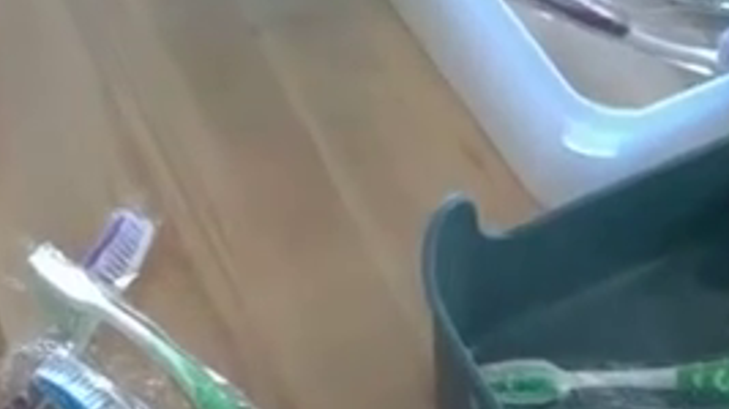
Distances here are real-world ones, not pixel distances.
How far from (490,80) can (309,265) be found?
0.312 feet

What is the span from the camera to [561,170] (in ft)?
1.040

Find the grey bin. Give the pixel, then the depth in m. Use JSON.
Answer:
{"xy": [656, 276], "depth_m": 0.322}

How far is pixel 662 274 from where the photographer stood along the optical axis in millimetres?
323

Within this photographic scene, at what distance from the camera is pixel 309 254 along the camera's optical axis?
32.7cm

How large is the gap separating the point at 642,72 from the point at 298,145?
0.142 m

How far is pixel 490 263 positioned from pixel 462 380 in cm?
5.4

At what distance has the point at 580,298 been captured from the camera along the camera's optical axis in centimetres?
31.4

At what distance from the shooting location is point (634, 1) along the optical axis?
371 millimetres

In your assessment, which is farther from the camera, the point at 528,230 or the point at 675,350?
the point at 675,350

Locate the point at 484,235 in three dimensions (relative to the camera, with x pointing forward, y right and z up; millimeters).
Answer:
(266, 34, -10)

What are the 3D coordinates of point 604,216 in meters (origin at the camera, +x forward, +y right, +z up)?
(0.295, 0.075, -0.005)

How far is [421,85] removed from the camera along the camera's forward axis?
0.379 metres

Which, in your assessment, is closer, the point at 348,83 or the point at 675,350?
the point at 675,350

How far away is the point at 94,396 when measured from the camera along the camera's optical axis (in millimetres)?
271

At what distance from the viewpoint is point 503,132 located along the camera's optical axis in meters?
0.348

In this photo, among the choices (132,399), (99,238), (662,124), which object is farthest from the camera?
(99,238)

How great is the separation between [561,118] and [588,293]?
6.1cm
